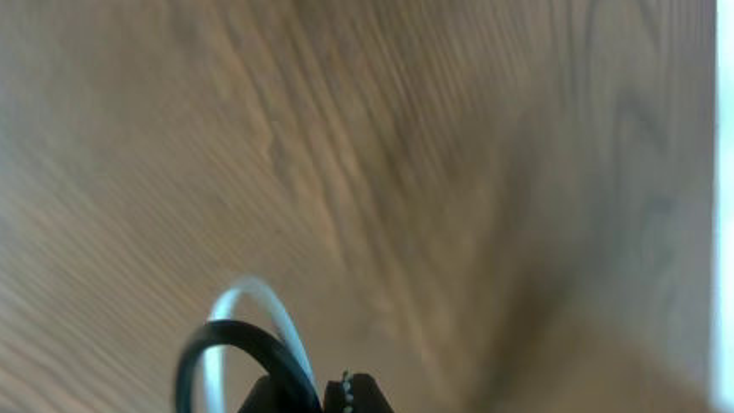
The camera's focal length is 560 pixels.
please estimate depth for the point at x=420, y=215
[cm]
Around 37.0 centimetres
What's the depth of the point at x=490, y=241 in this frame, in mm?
Around 421 millimetres
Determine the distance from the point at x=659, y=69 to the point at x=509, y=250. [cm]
Around 17.8 centimetres
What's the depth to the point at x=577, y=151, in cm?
Around 43.1 centimetres
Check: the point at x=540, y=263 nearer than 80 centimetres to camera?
Yes
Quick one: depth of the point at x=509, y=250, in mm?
Around 438 millimetres
